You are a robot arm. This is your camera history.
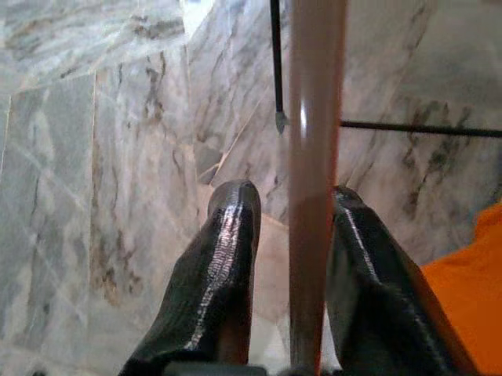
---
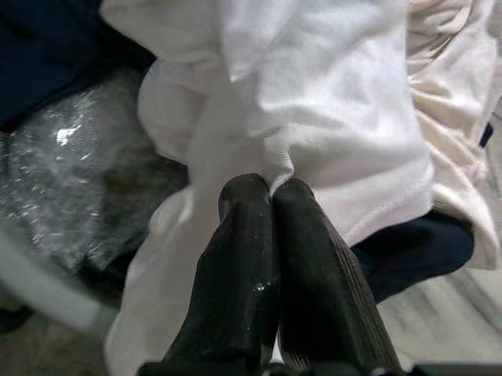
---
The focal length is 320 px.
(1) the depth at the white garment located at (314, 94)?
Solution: 10.0 cm
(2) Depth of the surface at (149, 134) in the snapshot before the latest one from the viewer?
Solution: 91.2 cm
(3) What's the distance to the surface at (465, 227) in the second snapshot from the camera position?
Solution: 19.5 cm
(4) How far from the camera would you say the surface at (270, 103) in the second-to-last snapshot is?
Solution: 86.9 cm
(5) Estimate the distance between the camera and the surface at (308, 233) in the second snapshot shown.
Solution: 6.8 cm
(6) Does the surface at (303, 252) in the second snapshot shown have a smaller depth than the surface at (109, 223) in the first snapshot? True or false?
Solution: True
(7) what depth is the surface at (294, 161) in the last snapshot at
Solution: 9.3 cm
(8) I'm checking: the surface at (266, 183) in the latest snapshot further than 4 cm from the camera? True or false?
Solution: True
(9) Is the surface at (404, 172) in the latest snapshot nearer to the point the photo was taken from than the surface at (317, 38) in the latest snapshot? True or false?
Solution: False
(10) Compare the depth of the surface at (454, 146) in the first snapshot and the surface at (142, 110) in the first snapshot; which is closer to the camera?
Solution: The surface at (454, 146) in the first snapshot
